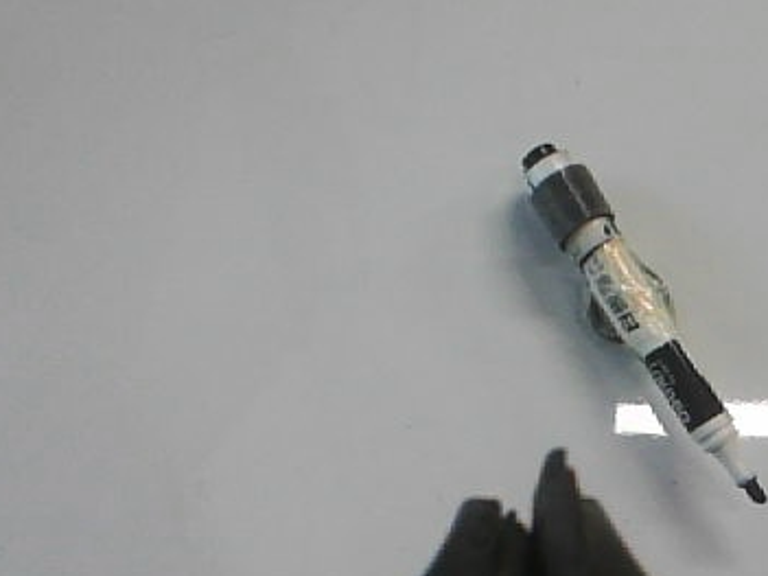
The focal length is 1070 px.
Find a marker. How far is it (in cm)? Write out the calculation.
Pixel: (565, 193)
Endpoints: (536, 149), (760, 503)
Span in the image = √((760 - 536)² + (503 - 149)²) = 419 px
Physical span ≈ 13.6 cm
Depth = focal length · physical span / span in the image = 1070 · 13.6 / 419 = 34.7 cm
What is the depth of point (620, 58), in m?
0.38
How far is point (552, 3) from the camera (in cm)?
38.7
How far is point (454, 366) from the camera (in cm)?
36.9
